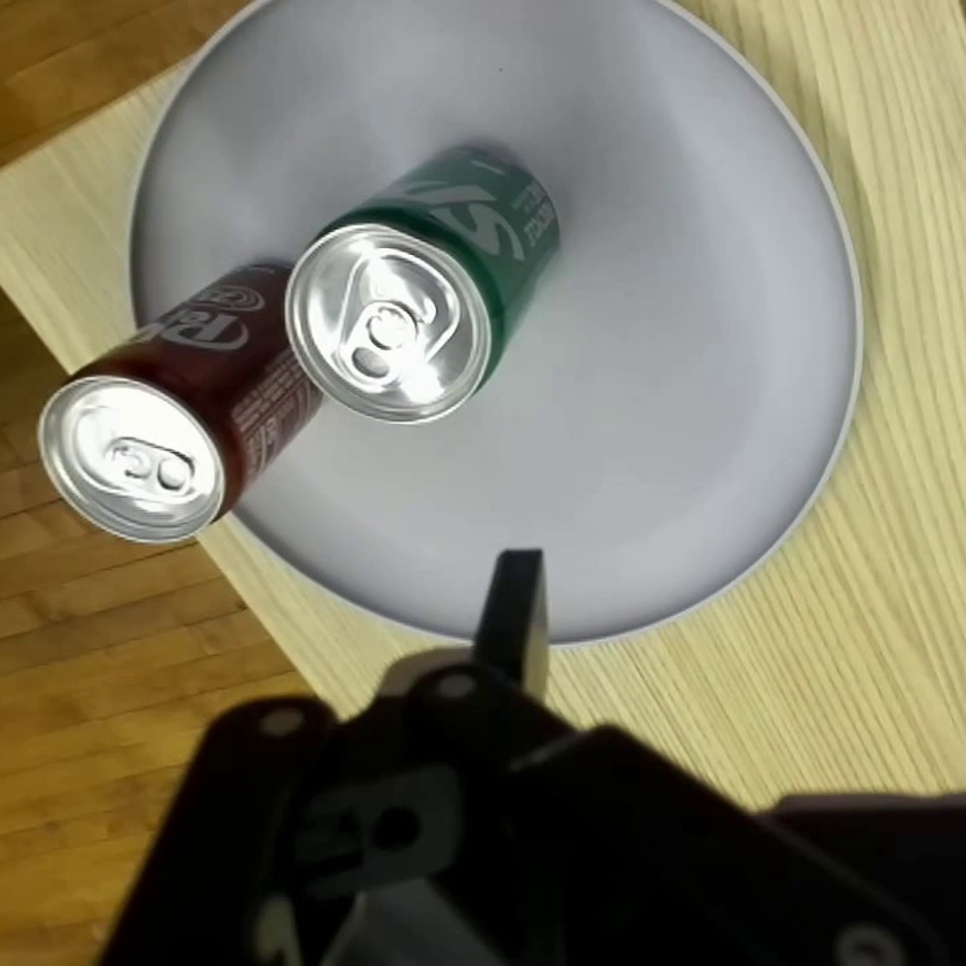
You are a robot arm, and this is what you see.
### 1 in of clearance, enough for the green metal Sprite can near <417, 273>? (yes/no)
No

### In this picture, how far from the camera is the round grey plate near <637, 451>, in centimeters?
38.0 cm

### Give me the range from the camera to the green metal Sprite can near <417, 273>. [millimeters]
244 mm

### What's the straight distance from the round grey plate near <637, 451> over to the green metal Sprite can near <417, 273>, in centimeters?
15.3 cm

